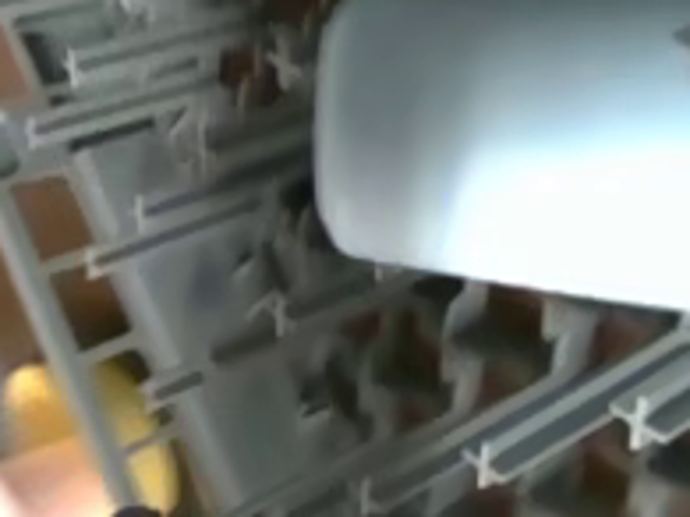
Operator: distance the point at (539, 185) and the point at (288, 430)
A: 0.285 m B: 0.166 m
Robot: A: 0.285 m
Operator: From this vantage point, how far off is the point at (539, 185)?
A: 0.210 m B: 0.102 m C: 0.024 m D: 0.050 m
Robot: A: 0.210 m
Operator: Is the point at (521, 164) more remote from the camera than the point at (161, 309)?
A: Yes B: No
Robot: B: No
